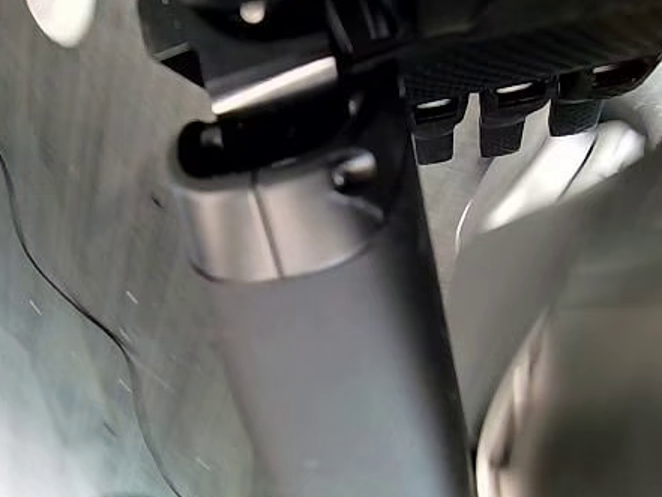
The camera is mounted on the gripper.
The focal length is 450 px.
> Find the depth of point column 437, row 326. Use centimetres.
6.6 cm
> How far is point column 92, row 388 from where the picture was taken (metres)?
0.992 m
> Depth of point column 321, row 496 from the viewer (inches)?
2.8 in
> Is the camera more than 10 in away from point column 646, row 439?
no
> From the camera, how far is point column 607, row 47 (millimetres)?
66 mm
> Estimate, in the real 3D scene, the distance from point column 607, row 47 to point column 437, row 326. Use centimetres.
4.4 cm
